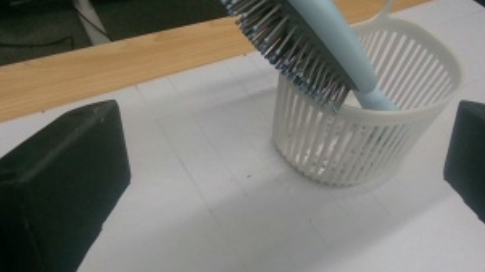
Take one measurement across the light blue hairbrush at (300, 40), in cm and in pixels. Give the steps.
True size ≈ 3.9 cm
Opposite edges: (274, 63), (338, 10)
Size in pixels = sqrt((338 - 274)^2 + (63 - 10)^2) = 83 px
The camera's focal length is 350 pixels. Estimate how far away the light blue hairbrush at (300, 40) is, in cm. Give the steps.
Depth = focal length * true size / size in pixels = 350 * 3.9 / 83 = 16.4 cm
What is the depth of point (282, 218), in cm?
26.2
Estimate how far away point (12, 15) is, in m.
1.39
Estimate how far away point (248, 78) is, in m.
0.36
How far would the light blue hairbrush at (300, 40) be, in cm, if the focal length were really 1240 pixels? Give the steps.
Depth = focal length * true size / size in pixels = 1240 * 3.9 / 83 = 58.3 cm
